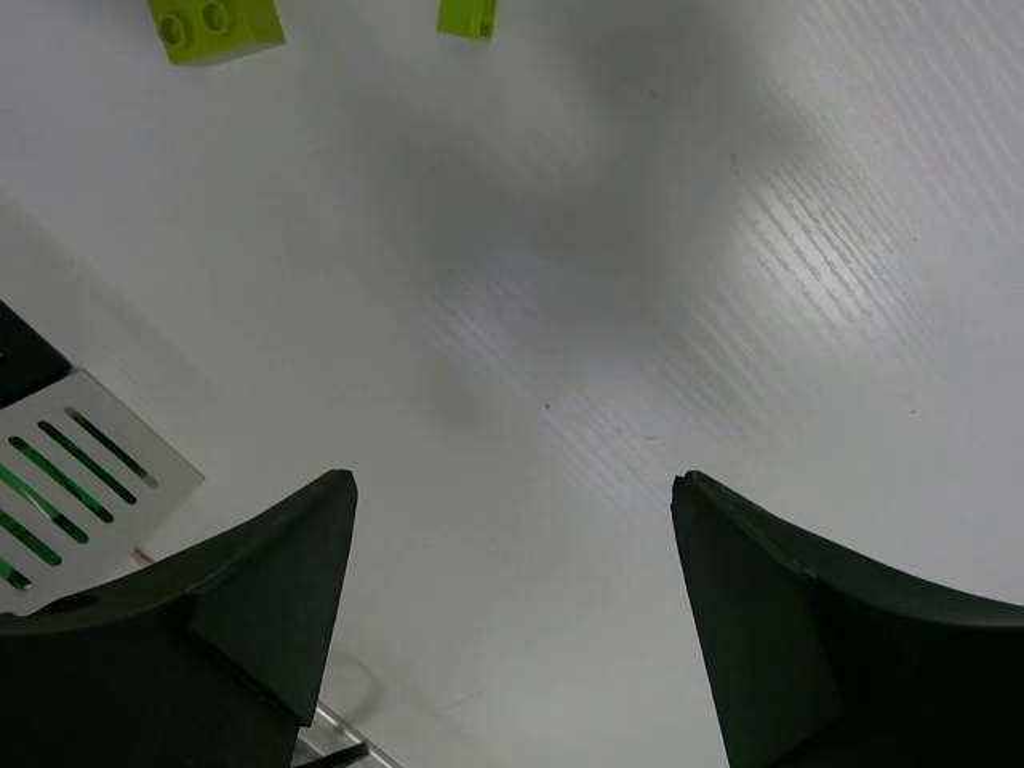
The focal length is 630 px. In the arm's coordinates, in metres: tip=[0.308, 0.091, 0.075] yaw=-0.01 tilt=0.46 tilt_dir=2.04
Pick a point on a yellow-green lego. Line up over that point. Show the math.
Yellow-green lego: at (200, 31)
Where the gripper would land: (569, 344)
Offset right in the picture ≈ -0.114 m
Offset up in the picture ≈ 0.101 m
Picture right, in the arm's axes = (cos(yaw), sin(yaw)) = (cos(-0.01), sin(-0.01)) = (1.000, -0.010)
Picture up, in the arm's axes = (-sin(yaw), cos(yaw)) = (0.010, 1.000)
Move = offset right × picture right + offset up × picture up = -0.114 × (1.000, -0.010) + 0.101 × (0.010, 1.000) = (-0.113, 0.102) m
Target = tip + move = (0.308, 0.091) + (-0.113, 0.102) = (0.195, 0.193) m
Length of the move = √((-0.113)² + 0.102²) = 0.152 m
Lined up before moving (within 0.02 m)? 0.152 ≥ 0.02, so no
